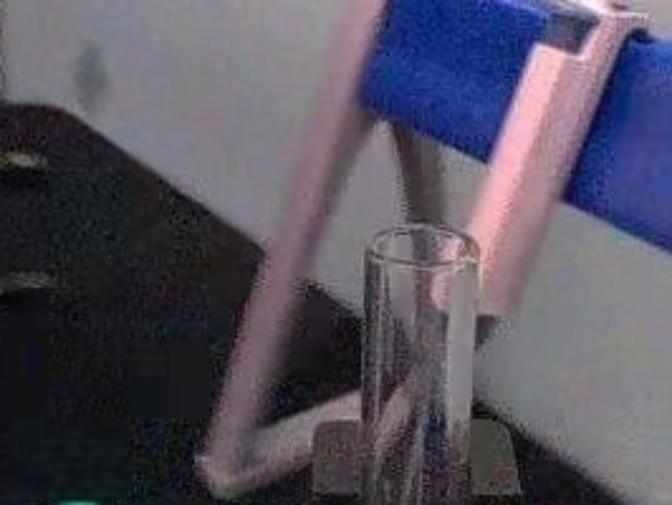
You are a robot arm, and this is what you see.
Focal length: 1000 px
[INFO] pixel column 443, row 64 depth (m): 0.41
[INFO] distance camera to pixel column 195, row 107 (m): 0.79
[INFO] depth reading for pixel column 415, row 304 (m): 0.14
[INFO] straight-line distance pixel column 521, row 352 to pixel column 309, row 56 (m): 0.24
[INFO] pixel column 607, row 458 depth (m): 0.54
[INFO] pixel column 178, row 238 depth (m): 0.75
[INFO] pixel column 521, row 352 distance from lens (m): 0.57
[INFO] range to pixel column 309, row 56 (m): 0.66
